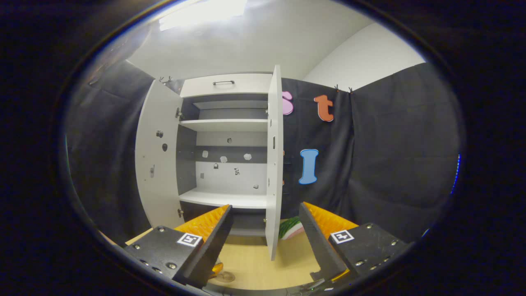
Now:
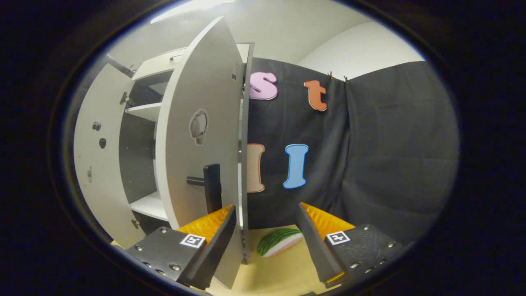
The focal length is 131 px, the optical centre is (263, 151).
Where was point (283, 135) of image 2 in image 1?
[298, 142]
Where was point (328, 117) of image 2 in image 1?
[334, 126]
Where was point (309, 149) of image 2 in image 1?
[319, 153]
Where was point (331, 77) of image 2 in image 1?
[337, 90]
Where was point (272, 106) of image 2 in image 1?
[289, 119]
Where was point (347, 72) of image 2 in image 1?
[350, 83]
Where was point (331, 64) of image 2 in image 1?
[334, 76]
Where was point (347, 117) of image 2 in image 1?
[351, 125]
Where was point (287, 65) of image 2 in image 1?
[299, 82]
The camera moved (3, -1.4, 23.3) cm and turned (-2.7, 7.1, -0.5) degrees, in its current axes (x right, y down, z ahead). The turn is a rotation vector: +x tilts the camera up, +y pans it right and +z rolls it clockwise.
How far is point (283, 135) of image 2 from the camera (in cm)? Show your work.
Match in image 1: (298, 142)
Lens distortion: small
With the camera's turn undone = (298, 142) rotated by (2.7, -7.1, 0.5) degrees = (281, 136)
Disparity in x = 281 - 283 = -2 px, too small to triangulate
Depth by eye ≈ 75.7 cm
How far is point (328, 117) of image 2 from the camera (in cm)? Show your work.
Match in image 1: (334, 126)
Lens distortion: too large to triangulate
Depth by eye ≈ 82.4 cm
